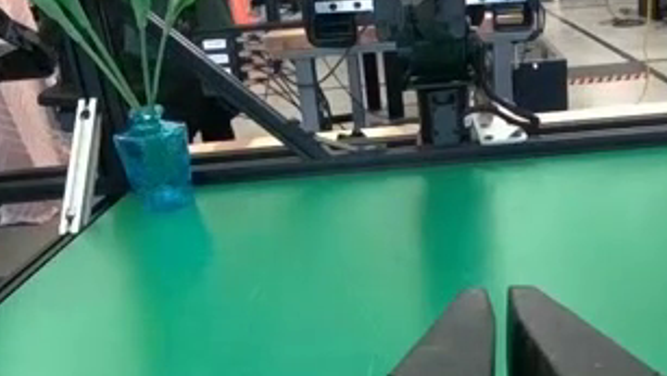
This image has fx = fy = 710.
the spot at (83,55) depth estimate (mm) = 759
depth at the spot at (381,222) (mm) = 614
range delta the spot at (544,85) minus the spot at (166,198) (mm) = 1864
viewer distance to the spot at (218,281) (mm) = 545
